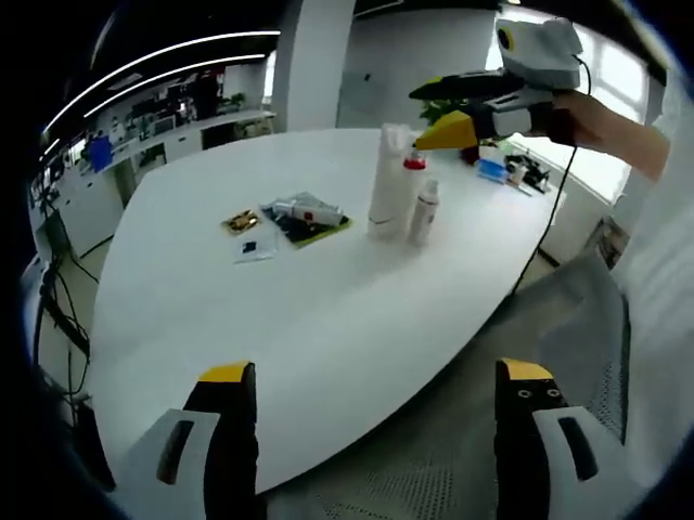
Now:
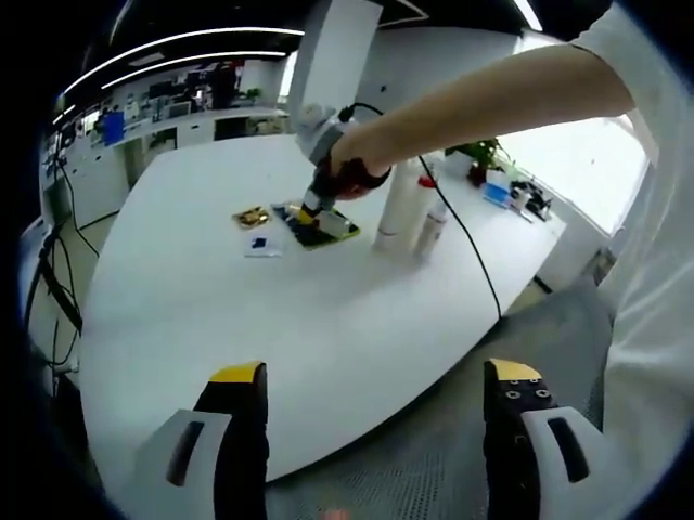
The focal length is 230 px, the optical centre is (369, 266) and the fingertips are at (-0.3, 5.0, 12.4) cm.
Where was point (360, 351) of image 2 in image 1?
[359, 346]
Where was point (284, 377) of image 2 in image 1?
[281, 377]
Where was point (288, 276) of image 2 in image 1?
[281, 276]
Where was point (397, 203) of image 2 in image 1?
[384, 189]
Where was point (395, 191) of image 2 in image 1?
[381, 177]
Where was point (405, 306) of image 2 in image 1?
[403, 294]
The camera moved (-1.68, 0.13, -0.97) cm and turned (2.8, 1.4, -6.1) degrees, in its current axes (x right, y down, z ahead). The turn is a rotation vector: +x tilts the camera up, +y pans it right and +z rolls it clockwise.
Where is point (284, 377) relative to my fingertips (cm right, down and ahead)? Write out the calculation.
Same point in image 1: (281, 377)
Lens distortion: too large to triangulate
Depth by eye ≈ 19.5 cm
Right of the camera ≈ -8.3 cm
Down from the camera ≈ 10.9 cm
From the fingertips = (right, down, depth) - fingertips = (-8.3, 10.9, 19.5) - (-0.3, 5.0, 12.4) = (-8.0, 5.9, 7.1) cm
Between the fingers? no
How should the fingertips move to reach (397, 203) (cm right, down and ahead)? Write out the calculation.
Same point in image 1: (384, 189)
Lens distortion: small
Corrected for the turn = (384, 189) rotated by (-2.8, -1.4, 6.1) degrees = (386, 203)
Parallax in x = 386 - 397 = -11 px
Pixels from centre = 386 - 369 = 17 px
Depth = (focal length × move right - pixels from centre × move ahead) / parallax = (230 × (-1.68) - 17 × (-0.97)) / (-11) = (-386.4 - (-16.49)) / (-11) = -369.91 / (-11) = 33.6 cm
Right of the camera ≈ 4.2 cm
Down from the camera ≈ -9.5 cm
From the fingertips = (right, down, depth) - fingertips = (4.2, -9.5, 33.6) - (-0.3, 5.0, 12.4) = (4.5, -14.5, 21.2) cm
Between the fingers? no
